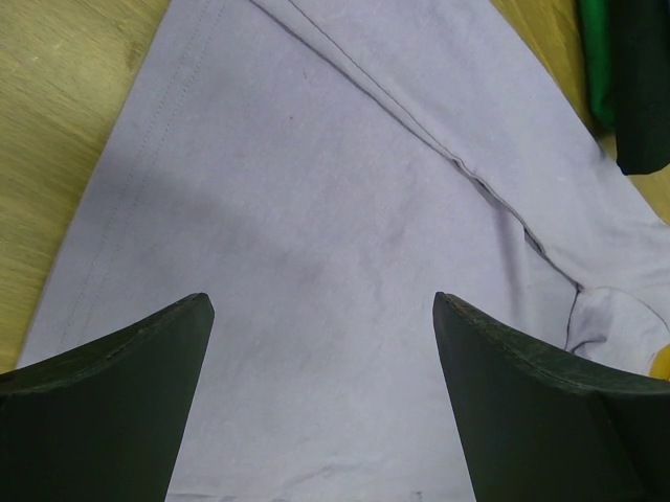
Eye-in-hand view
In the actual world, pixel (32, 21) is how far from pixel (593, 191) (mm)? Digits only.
403
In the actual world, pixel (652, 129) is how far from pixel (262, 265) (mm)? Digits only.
296
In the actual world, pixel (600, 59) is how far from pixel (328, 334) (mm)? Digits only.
284
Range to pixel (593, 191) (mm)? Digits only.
362
